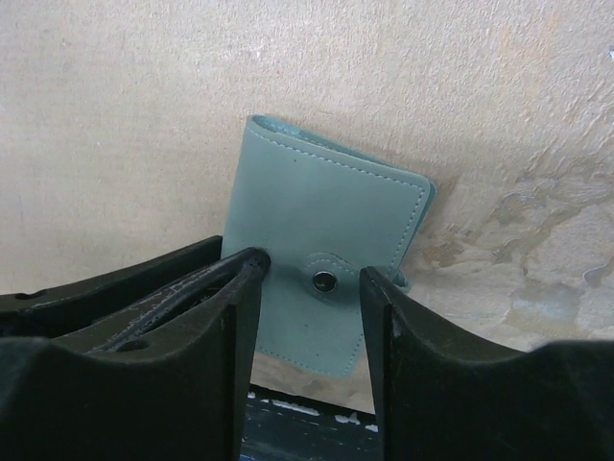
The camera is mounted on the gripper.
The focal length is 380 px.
Input: Which of pixel (158, 308) and pixel (300, 119) is the camera farther from?
Output: Pixel (300, 119)
Input: Which of the card holder near (321, 206) and pixel (423, 358) is the camera farther from?
Output: The card holder near (321, 206)
Input: Which one's further back, pixel (476, 62) or pixel (48, 108)?
Output: Pixel (48, 108)
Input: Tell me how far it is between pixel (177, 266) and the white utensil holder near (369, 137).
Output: I don't see the white utensil holder anywhere in the frame.
